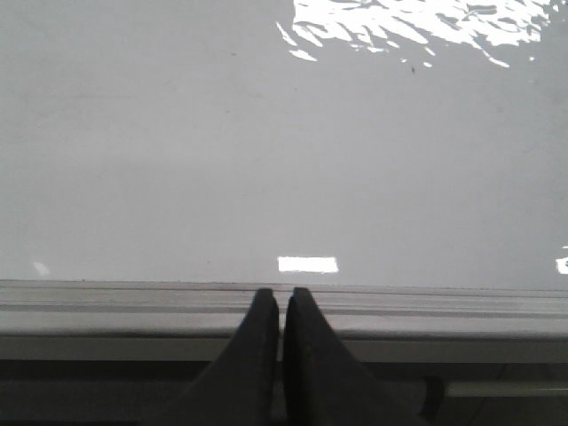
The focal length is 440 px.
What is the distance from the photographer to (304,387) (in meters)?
0.07

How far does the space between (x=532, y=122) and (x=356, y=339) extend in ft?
0.42

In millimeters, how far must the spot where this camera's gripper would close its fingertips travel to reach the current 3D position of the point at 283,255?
71

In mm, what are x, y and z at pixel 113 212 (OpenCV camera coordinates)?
(-71, 7, 183)

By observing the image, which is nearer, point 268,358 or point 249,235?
point 268,358

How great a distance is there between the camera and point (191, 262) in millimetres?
183

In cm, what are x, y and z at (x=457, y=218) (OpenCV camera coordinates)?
(7.6, 1.0, 19.4)

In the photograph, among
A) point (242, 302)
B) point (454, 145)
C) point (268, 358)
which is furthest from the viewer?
point (454, 145)

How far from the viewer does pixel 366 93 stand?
0.20m

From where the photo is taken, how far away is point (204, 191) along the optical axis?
18.7 cm

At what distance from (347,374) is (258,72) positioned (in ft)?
0.49

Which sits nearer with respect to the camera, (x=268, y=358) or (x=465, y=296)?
(x=268, y=358)

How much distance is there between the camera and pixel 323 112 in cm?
19.5

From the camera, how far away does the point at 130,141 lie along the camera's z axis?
0.615 feet

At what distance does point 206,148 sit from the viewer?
18.9cm

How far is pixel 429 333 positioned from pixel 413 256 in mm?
32

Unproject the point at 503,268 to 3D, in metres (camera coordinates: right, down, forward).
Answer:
(0.095, 0.032, 0.192)

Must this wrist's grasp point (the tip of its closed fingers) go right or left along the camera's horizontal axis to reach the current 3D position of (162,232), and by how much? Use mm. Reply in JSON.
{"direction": "left", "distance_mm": 51}

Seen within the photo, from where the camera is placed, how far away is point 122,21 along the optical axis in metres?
0.19

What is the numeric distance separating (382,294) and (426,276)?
0.070 ft

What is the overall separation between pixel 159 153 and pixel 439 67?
134 millimetres

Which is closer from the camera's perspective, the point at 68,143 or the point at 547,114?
the point at 68,143

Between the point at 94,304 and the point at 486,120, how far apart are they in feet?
0.61

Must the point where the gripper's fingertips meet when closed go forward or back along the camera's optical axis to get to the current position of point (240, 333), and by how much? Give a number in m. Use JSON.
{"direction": "back", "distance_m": 0.029}

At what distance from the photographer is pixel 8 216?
0.18 meters

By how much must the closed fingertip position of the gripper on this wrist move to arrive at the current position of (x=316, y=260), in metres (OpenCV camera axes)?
(0.014, -0.005, 0.071)

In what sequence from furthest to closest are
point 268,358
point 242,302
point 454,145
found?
point 454,145
point 242,302
point 268,358
